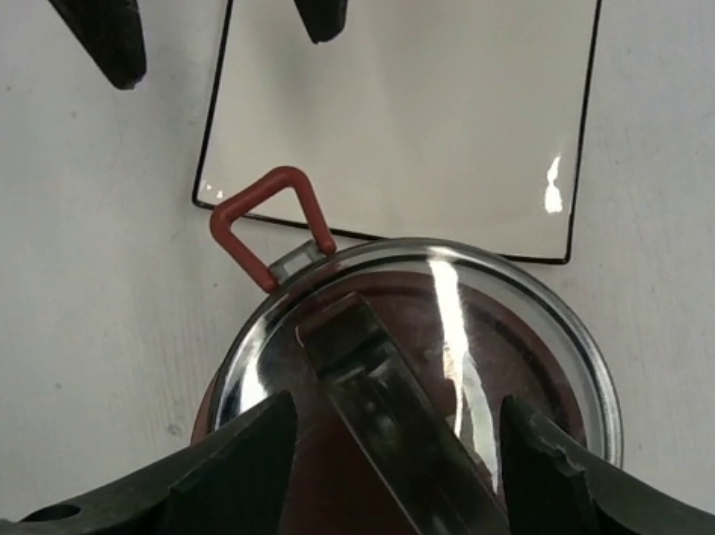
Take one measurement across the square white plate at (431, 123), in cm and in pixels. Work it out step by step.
Physical span ~ 22.0 cm
Edge pixels: (218, 73), (582, 118)
Apparent span = sqrt((582 - 218)**2 + (118 - 73)**2) = 367 px
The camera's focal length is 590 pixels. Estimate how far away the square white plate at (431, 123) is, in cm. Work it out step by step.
Depth = focal length * physical span / apparent span = 590 * 22.0 / 367 = 35.4 cm
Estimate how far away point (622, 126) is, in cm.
37.5
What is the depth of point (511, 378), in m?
0.211
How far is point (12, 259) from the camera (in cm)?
33.0
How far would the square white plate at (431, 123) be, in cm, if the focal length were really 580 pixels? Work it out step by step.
Depth = focal length * physical span / apparent span = 580 * 22.0 / 367 = 34.8 cm
